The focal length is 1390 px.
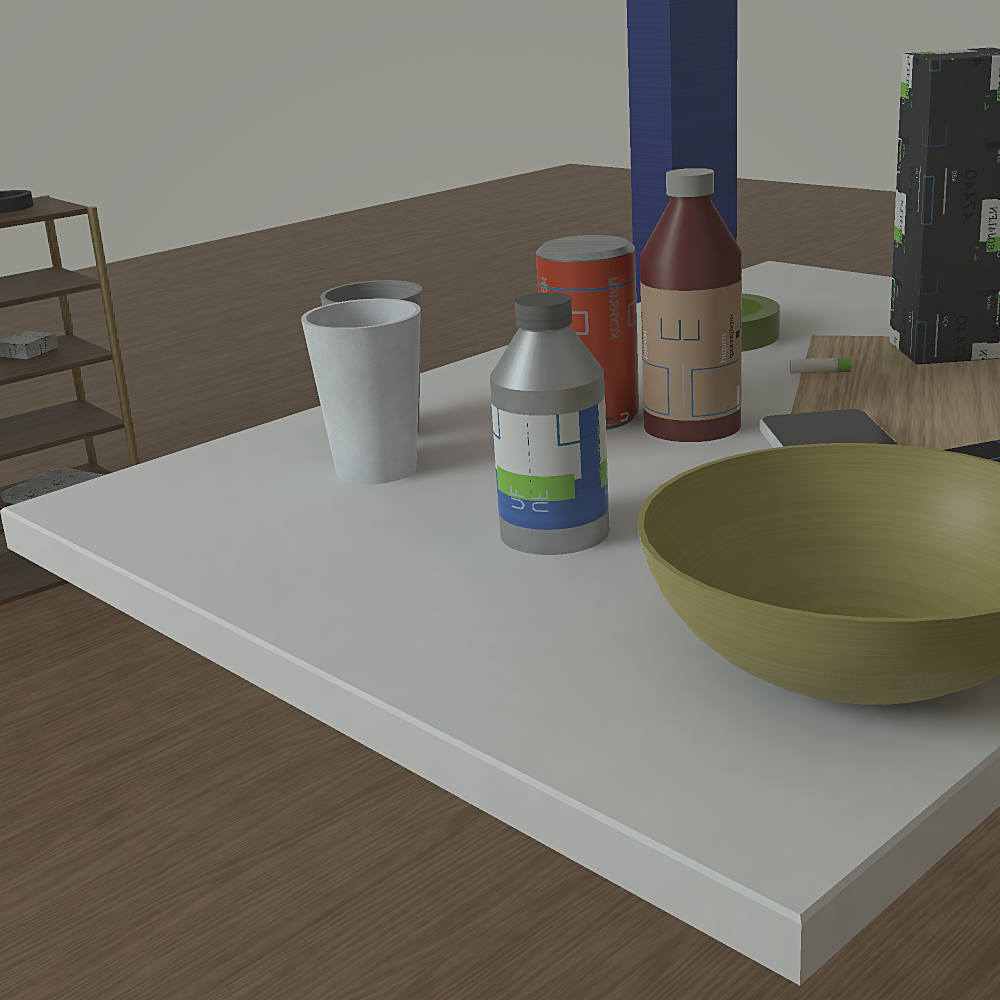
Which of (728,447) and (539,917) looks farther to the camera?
(539,917)

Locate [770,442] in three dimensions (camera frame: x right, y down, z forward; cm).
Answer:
(17.4, -3.7, 89.4)

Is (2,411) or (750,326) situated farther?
(2,411)

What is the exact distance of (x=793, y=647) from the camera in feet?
1.779

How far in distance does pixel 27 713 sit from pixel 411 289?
1.475 m

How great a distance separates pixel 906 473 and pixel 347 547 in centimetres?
30.6

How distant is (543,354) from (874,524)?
19.0cm

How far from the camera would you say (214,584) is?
74.9 centimetres

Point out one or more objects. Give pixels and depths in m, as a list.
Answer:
- bottle [691,316]: 0.880 m
- box [948,208]: 0.995 m

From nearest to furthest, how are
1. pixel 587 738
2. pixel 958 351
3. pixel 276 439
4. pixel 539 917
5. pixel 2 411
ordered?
pixel 587 738, pixel 276 439, pixel 958 351, pixel 539 917, pixel 2 411

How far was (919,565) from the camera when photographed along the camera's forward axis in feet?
2.221

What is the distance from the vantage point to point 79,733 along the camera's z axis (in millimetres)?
2100

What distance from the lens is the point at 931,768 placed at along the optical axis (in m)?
0.547

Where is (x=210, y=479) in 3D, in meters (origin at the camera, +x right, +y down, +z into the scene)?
(-0.188, -0.013, 0.901)

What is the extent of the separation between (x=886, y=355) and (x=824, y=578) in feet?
1.408

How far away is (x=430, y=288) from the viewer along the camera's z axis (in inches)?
184.89

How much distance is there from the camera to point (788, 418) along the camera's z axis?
918 mm

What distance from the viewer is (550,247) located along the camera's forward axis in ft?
3.022
